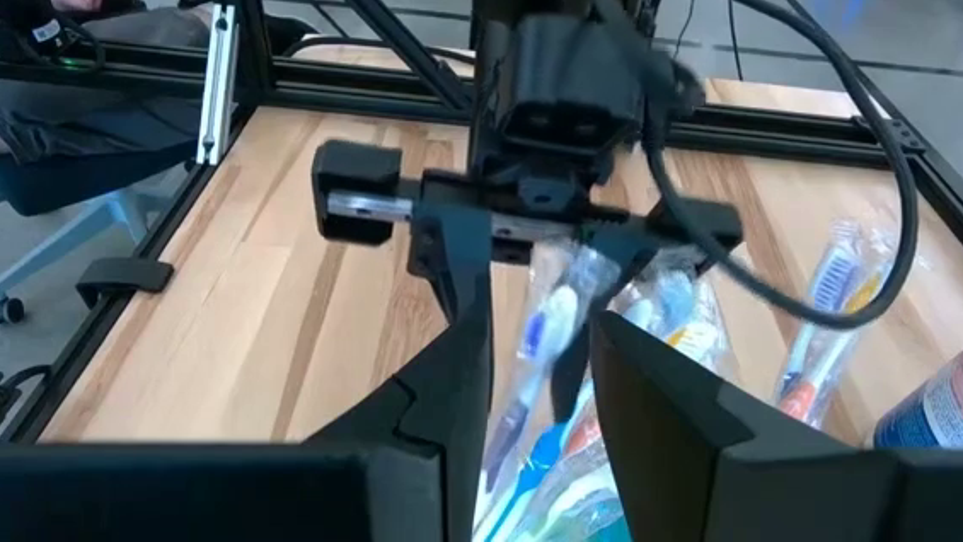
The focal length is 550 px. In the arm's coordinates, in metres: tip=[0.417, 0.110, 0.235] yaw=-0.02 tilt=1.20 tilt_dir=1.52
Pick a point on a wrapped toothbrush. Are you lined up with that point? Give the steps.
Wrapped toothbrush: at (537, 353)
Going straight down, the gripper lands: below the image
Gap right in the image ≈ 0.014 m
Gap up in the image ≈ 0.052 m
Image right, in the arm's axes = (cos(yaw), sin(yaw)) = (cos(-0.02), sin(-0.02)) = (1.000, -0.020)
Image up, in the arm's axes = (-sin(yaw), cos(yaw)) = (0.020, 1.000)
Move = gap right · image right + gap up · image up = 0.014 · (1.000, -0.020) + 0.052 · (0.020, 1.000) = (0.015, 0.052) m
Goal = tip + move = (0.417, 0.110) + (0.015, 0.052) = (0.432, 0.162) m
Length of the move = √(0.015² + 0.052²) = 0.054 m
Lined up (within 0.02 m)? 0.054 ≥ 0.02, so no
